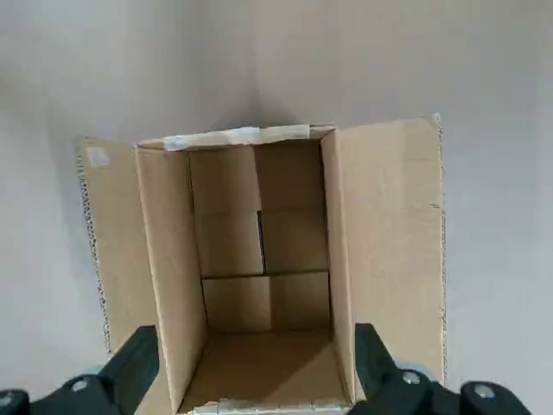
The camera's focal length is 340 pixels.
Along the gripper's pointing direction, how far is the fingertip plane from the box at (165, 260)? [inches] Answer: 11 in or so.
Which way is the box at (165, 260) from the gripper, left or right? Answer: Left, that's it.
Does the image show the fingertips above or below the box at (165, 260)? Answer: The fingertips appear below the box at (165, 260) in the image.
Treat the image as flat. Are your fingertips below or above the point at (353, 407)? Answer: In the image, the fingertips are above the point at (353, 407).
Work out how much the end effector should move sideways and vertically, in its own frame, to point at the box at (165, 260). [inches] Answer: Move the gripper 5 in left and 2 in down.
